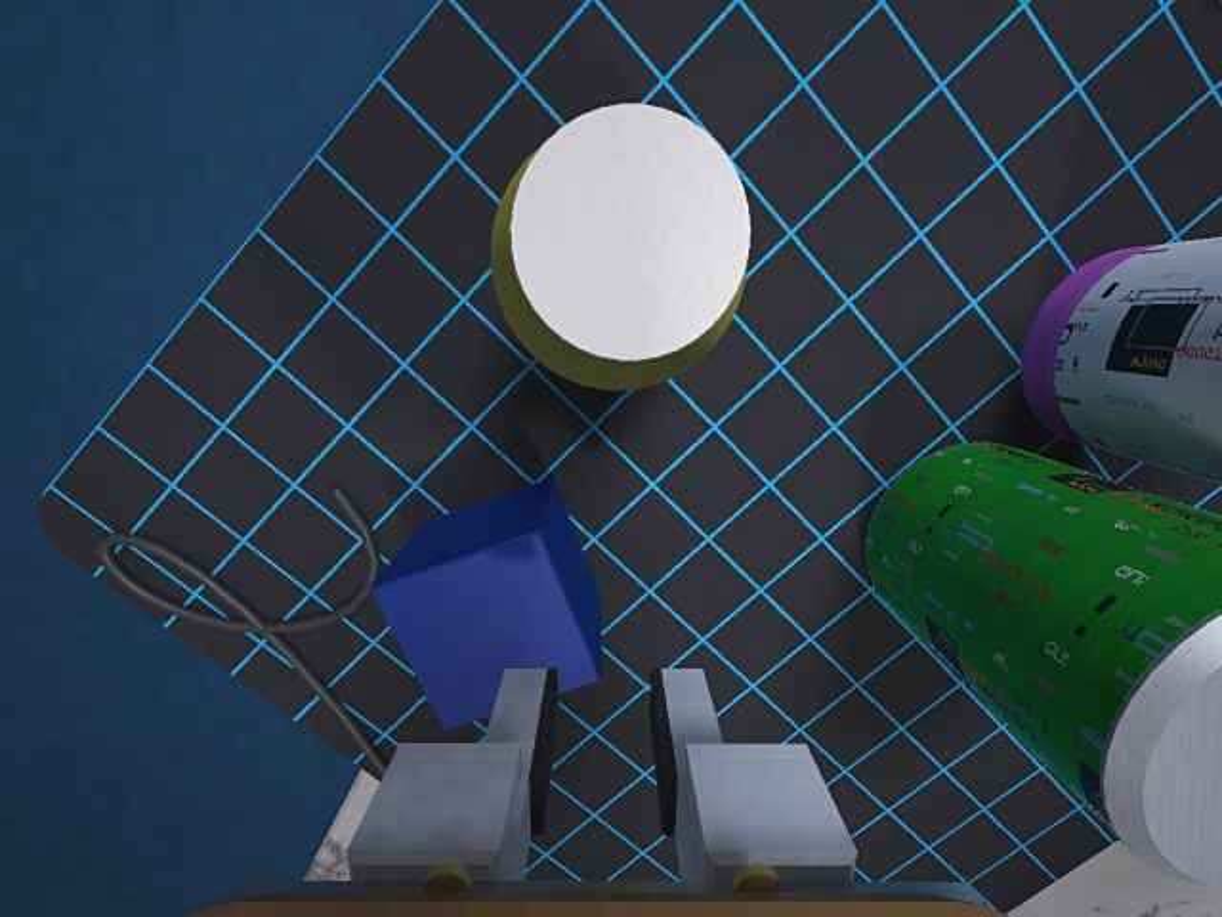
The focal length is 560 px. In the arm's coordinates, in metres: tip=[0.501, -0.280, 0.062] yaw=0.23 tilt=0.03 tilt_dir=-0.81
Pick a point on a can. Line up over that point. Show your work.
Can: pixel (1074, 631)
Where the gripper would land: (601, 522)
Gap right in the picture ≈ 0.102 m
Gap up in the picture ≈ 0.011 m, ignoring height (the point only appears below the landing spot because of the viewpoint)
Picture right, in the arm's axes = (cos(yaw), sin(yaw)) = (cos(0.23), sin(0.23)) = (0.974, 0.228)
Picture up, in the arm's axes = (-sin(yaw), cos(yaw)) = (-0.228, 0.974)
Move = gap right × picture right + gap up × picture up = 0.102 × (0.974, 0.228) + 0.011 × (-0.228, 0.974) = (0.097, 0.034) m
Target = tip + move = (0.501, -0.280) + (0.097, 0.034) = (0.598, -0.246) m
Length of the move = √(0.097² + 0.034²) = 0.103 m
Lined up before moving (within 0.02 m)? 0.103 ≥ 0.02, so no
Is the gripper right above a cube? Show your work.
Cube: pixel (493, 600)
Where the gripper would land: (601, 522)
Gap right in the picture ≈ -0.031 m
Gap up in the picture ≈ -0.003 m
Picture right, in the arm's axes = (cos(yaw), sin(yaw)) = (cos(0.23), sin(0.23)) = (0.974, 0.228)
Picture up, in the arm's axes = (-sin(yaw), cos(yaw)) = (-0.228, 0.974)
Move = gap right × picture right + gap up × picture up = -0.031 × (0.974, 0.228) + (-0.003) × (-0.228, 0.974) = (-0.030, -0.010) m
Target = tip + move = (0.501, -0.280) + (-0.030, -0.010) = (0.471, -0.290) m
Length of the move = √((-0.030)² + (-0.010)²) = 0.032 m
Lined up (within 0.02 m)? 0.032 ≥ 0.02, so no
